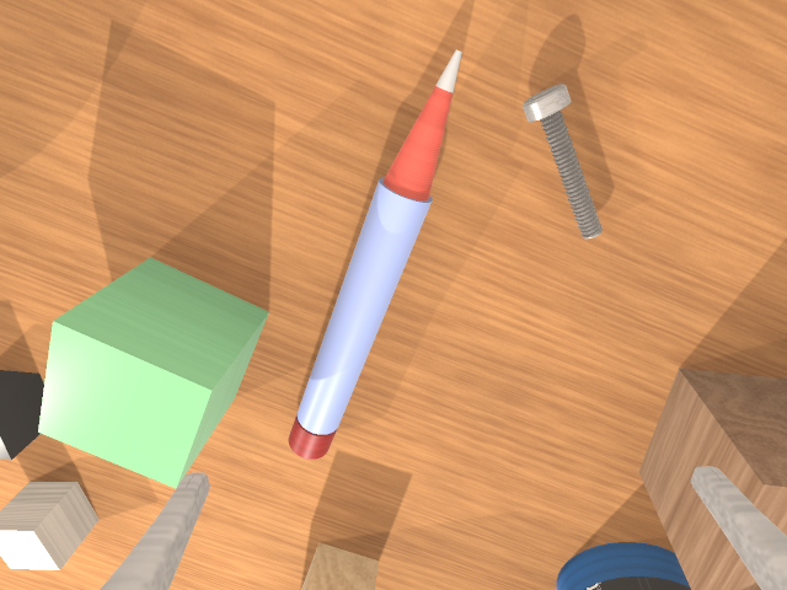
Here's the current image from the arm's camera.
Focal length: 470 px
**Question:** The gripper should point straight at the block at pixel (44, 525). How far must it move in each in-plane direction (m)?
**Answer:** Left 0.164 metres and down 0.106 metres

**Question:** the move, not forward, that aims the claw at the marker (m)?
**Answer:** Left 0.017 metres and up 0.019 metres

**Question:** Determine whether the gripper is lined up with the cube at pixel (148, 369) to a tolerance of 0.04 metres.
**Answer:** No

**Question:** In the gripper's frame of reference, is the bolt up or down from the jaws' axis, and how much (m)?
**Answer:** Up 0.053 metres

